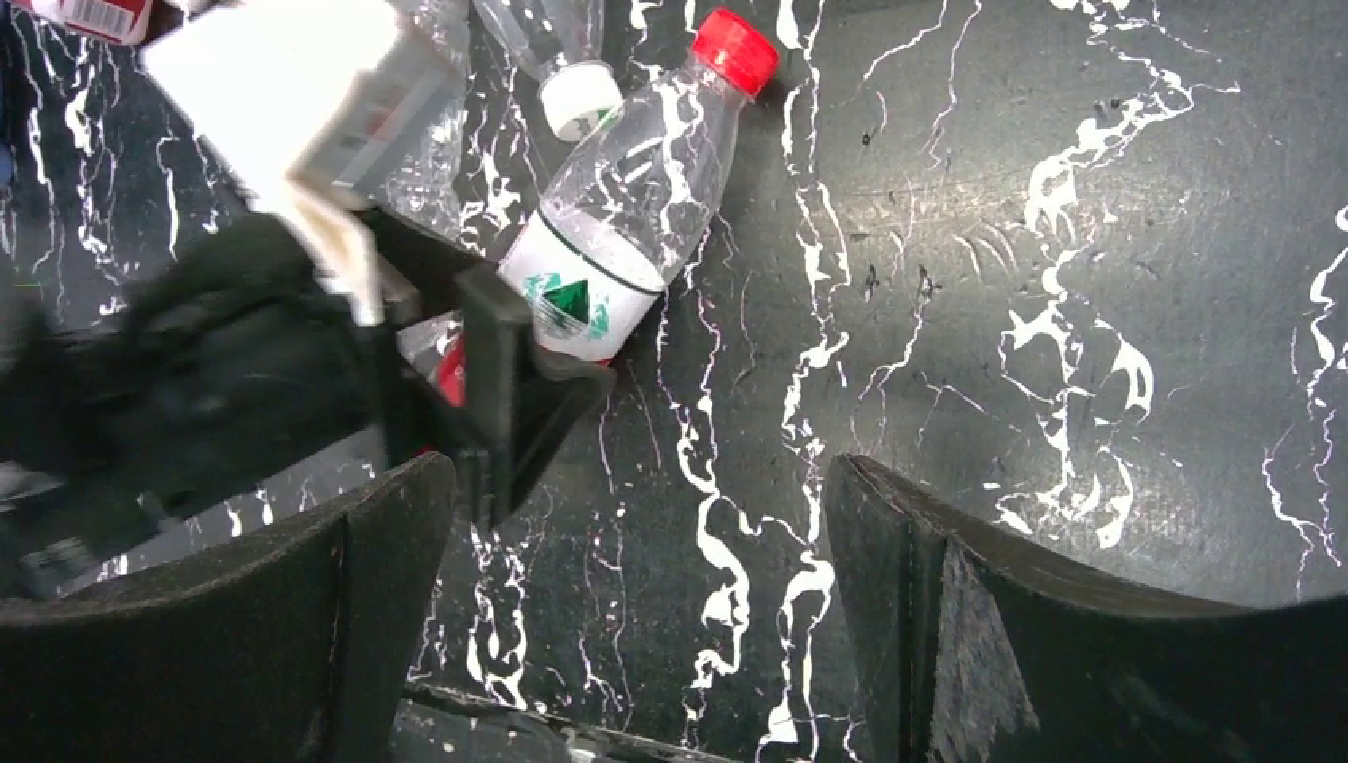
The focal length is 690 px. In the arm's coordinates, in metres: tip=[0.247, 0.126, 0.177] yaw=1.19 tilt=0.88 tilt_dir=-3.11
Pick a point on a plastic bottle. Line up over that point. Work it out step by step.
Plastic bottle: at (418, 194)
Going straight down, the gripper lands at: (812, 394)
Error right in the picture ≈ -0.209 m
Error up in the picture ≈ 0.098 m
Picture right, in the arm's axes = (cos(yaw), sin(yaw)) = (cos(1.19), sin(1.19)) = (0.372, 0.928)
Picture up, in the arm's axes = (-sin(yaw), cos(yaw)) = (-0.928, 0.372)
Move = error right × picture right + error up × picture up = -0.209 × (0.372, 0.928) + 0.098 × (-0.928, 0.372) = (-0.169, -0.157) m
Goal = tip + move = (0.247, 0.126) + (-0.169, -0.157) = (0.078, -0.031) m
Distance to move = √((-0.169)² + (-0.157)²) = 0.231 m
Already lined up (within 0.02 m)? 0.231 ≥ 0.02, so no
